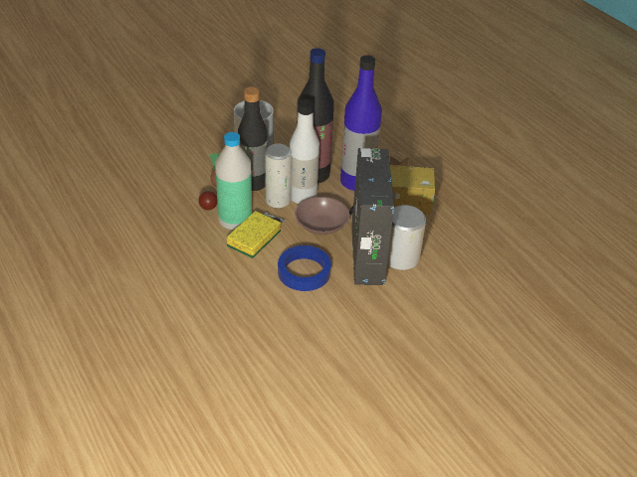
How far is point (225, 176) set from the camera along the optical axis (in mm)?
1618

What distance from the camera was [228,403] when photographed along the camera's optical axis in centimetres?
138.7

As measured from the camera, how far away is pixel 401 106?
6.780 ft

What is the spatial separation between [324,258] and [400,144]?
17.90 inches

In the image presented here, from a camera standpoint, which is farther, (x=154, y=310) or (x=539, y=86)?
(x=539, y=86)

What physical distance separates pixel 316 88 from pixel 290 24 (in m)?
0.74

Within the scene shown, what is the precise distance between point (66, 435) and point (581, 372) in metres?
0.87

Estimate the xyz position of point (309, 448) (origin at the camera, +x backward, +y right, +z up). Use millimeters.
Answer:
(-1328, -15, -333)

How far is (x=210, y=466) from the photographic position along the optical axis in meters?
1.30

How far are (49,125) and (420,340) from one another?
102.6cm

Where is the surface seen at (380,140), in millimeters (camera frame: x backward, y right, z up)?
(-1957, 145, 228)

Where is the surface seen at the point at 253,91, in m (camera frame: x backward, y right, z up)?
(-1.667, -0.129, 0.291)

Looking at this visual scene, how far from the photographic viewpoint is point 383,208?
147.4 centimetres

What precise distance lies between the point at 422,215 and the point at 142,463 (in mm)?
678

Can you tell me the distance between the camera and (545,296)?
1598 millimetres

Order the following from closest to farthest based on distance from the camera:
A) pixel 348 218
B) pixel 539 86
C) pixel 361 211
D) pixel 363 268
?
1. pixel 361 211
2. pixel 363 268
3. pixel 348 218
4. pixel 539 86

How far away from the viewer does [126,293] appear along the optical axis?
1.56 m

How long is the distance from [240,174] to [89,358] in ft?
1.46

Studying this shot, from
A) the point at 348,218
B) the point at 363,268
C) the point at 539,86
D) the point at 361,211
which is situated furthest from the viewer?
the point at 539,86

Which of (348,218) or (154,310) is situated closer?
(154,310)

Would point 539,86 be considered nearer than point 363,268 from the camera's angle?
No

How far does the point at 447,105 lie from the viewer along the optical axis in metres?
2.08

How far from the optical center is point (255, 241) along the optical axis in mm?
1644
